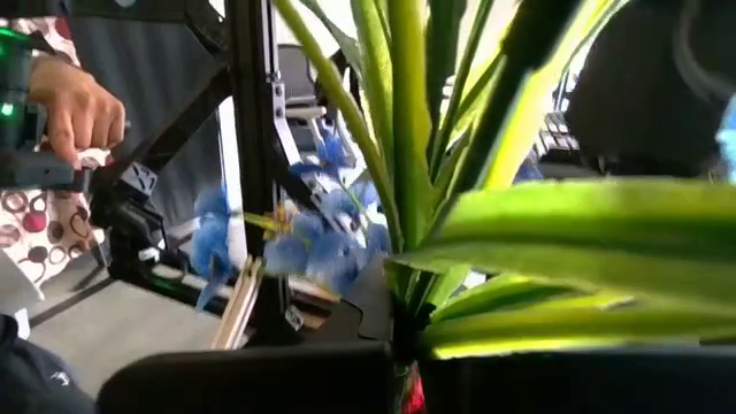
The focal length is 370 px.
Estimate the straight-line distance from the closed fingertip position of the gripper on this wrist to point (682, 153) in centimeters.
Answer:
12.8

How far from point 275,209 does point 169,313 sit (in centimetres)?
159.9

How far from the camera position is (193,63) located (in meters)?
2.148

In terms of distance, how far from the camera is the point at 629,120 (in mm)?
154

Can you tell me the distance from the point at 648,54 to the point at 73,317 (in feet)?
7.020

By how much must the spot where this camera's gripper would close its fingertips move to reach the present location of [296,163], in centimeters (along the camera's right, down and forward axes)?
(-8.7, -6.1, 25.3)

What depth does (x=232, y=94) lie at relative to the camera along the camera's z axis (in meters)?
0.337

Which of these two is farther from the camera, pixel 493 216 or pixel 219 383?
pixel 493 216

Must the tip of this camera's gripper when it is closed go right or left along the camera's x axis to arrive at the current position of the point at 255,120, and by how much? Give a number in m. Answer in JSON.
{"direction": "left", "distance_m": 0.120}

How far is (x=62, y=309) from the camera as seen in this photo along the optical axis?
5.492ft

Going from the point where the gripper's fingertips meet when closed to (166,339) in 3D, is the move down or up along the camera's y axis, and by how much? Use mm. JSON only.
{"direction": "down", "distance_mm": 522}

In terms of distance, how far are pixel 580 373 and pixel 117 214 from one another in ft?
1.840

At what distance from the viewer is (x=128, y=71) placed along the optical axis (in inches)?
74.42

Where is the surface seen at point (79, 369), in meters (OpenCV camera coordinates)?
(-1.101, 0.606, 1.380)

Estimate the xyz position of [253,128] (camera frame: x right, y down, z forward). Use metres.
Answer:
(-0.112, -0.074, 0.346)

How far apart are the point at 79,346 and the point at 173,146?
1522 millimetres

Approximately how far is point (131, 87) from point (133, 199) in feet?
6.015

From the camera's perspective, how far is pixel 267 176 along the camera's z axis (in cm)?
36.3

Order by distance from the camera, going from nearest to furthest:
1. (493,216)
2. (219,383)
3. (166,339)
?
(219,383)
(493,216)
(166,339)

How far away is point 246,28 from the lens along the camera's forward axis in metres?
0.312

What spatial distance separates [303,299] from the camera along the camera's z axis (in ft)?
1.615

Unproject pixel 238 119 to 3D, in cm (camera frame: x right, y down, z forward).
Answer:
(-12.5, -8.2, 34.4)

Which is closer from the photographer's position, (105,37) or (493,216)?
(493,216)

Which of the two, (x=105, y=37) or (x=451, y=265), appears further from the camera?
(x=105, y=37)

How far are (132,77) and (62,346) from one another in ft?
4.289

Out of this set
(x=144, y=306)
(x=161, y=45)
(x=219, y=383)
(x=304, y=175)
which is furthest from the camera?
(x=161, y=45)

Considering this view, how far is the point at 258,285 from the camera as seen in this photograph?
41.9cm
